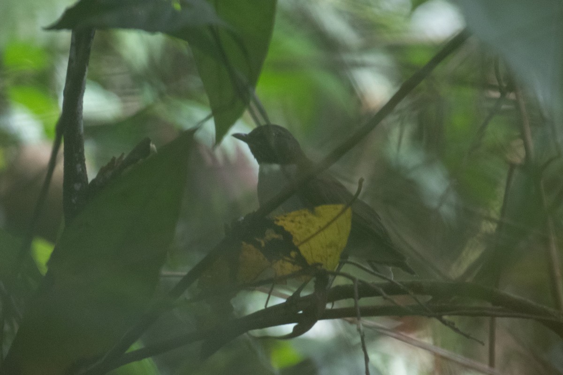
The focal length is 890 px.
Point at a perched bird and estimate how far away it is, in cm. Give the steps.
Location: (317, 192)
Opposite edges: (237, 133), (413, 273)
Apparent size = sqrt((413 - 237)**2 + (273 - 133)**2) = 225 px
Real size ~ 14.0 cm
Depth = focal length * real size / apparent size = 890 * 14.0 / 225 = 55.4 cm
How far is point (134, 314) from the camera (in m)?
0.348
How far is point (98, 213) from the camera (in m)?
0.348
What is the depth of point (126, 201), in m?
0.348
